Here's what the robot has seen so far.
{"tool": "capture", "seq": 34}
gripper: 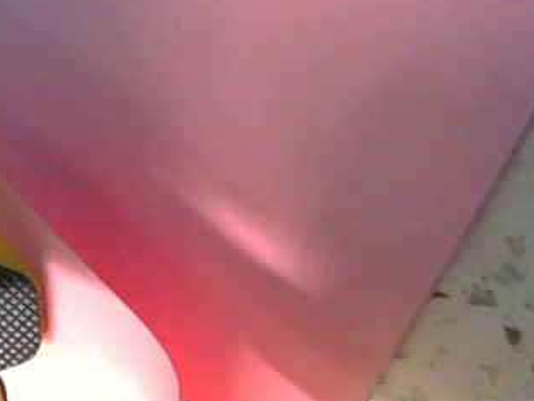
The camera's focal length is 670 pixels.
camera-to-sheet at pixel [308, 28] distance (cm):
9.0
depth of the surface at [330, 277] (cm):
9.9
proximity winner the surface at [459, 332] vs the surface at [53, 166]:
surface at [459, 332]
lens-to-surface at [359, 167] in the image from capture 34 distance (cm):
9.2
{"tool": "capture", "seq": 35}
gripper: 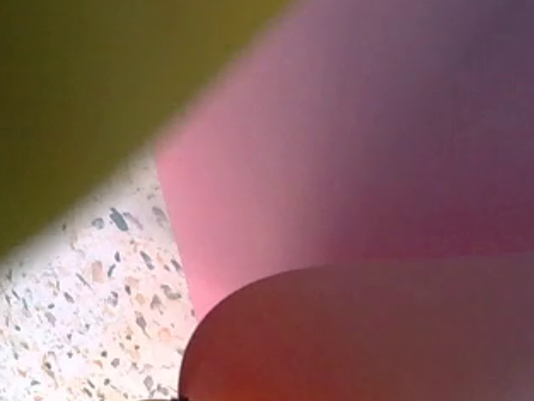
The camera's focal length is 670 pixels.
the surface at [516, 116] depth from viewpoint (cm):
8.5
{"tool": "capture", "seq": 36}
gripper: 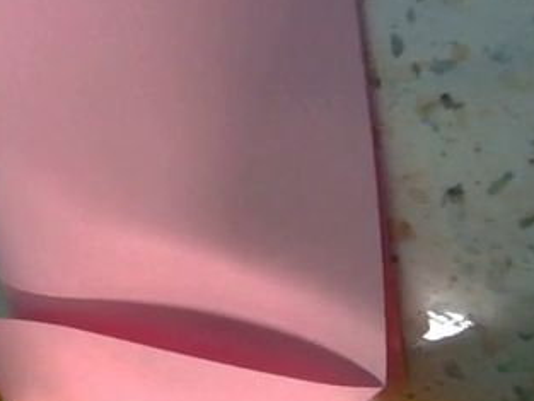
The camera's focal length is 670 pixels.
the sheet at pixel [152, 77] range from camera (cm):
10.0
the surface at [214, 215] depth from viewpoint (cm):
10.3
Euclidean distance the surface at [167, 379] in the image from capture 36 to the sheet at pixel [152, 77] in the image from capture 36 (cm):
5.6
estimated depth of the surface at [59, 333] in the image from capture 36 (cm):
13.7
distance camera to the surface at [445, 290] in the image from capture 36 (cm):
8.6
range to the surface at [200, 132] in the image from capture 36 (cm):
9.9
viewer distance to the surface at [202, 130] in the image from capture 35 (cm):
11.0
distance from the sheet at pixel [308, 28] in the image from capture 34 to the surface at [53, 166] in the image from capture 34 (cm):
6.3
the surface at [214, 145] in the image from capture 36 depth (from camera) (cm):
9.8
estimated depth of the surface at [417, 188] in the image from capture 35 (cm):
9.3
